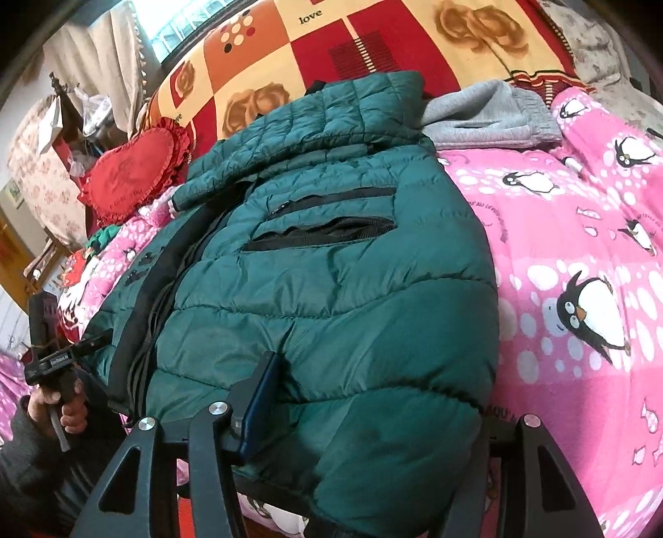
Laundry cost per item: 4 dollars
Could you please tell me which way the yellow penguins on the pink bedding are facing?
The penguins on the pink bedding are actually black and white, not yellow, and they face various directions.
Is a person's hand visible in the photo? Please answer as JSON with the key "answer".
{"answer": "yes"}
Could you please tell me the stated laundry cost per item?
4 dollars
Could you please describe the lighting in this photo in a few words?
Bright indoor daylight
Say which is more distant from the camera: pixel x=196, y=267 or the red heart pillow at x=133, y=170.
red heart pillow at x=133, y=170
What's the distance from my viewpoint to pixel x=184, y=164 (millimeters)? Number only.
594
